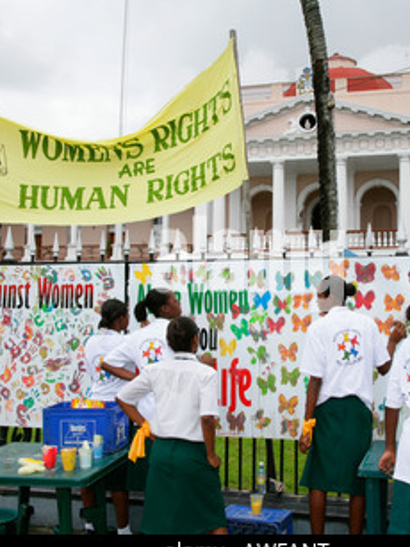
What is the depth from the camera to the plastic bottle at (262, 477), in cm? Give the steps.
Edge pixels: (260, 461), (262, 494)
Physical size across the line of sight: about 24.8 cm
Apparent size = sqrt((262 - 260)^2 + (494 - 461)^2) = 33 px
Focal length: about 610 px
Distance from the camera = focal length * physical size / apparent size = 610 * 24.8 / 33 = 458.4 cm
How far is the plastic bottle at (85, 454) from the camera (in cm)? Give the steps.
Edge pixels: (85, 440), (85, 469)
Physical size across the line of sight: about 17.5 cm
Apparent size = 469 - 440 = 29 px
Distance from the camera = focal length * physical size / apparent size = 610 * 17.5 / 29 = 368.1 cm
